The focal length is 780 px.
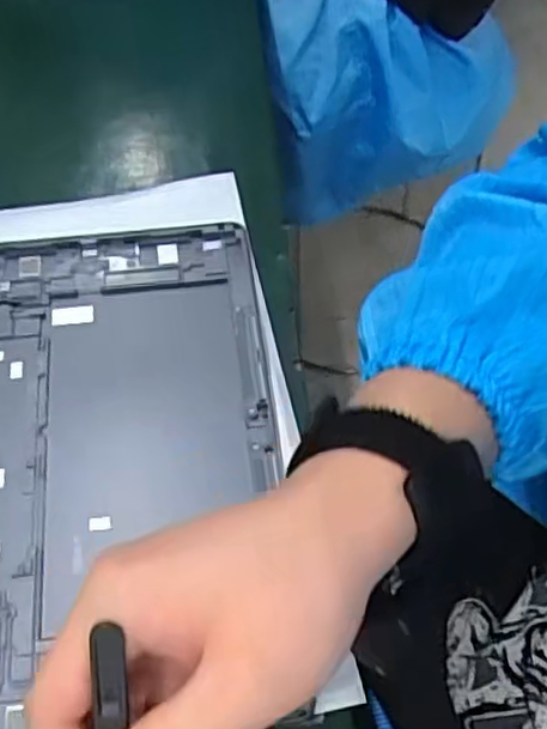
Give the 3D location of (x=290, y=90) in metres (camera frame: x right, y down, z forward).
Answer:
(0.015, -0.272, 0.812)

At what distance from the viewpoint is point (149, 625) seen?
0.211m

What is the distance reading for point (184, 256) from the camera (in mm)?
418

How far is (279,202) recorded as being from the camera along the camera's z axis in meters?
0.904

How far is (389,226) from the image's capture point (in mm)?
1306

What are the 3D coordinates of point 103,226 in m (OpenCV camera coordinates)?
(-0.091, -0.072, 0.420)

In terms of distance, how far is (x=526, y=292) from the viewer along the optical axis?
0.956 ft

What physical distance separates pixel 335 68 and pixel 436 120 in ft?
0.461

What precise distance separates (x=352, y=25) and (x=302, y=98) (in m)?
0.081

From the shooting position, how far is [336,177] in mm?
908

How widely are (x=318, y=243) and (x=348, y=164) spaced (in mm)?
318

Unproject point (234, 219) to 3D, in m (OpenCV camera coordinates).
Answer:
(-0.022, -0.076, 0.424)

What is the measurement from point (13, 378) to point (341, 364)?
959 millimetres

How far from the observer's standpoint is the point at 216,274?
0.410 m

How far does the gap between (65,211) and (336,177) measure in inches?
20.76

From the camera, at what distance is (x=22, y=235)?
0.412 metres

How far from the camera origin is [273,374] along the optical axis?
1.216 ft

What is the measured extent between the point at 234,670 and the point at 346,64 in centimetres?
71.8
